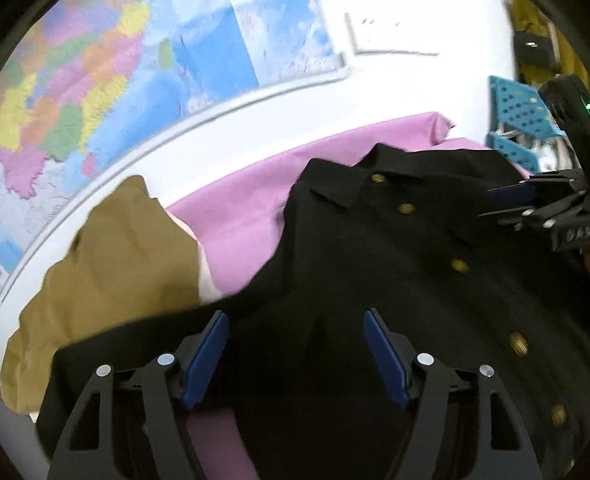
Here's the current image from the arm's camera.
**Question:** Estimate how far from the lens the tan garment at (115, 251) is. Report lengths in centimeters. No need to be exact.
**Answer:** 14 cm

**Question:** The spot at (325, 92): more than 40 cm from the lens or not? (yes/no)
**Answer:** no

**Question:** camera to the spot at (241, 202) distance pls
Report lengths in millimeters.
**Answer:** 312 mm

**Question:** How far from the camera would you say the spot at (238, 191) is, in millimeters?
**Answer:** 307 mm

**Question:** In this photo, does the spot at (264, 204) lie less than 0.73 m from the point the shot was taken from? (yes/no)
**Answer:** yes

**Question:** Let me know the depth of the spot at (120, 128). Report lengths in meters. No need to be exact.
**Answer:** 0.20 m

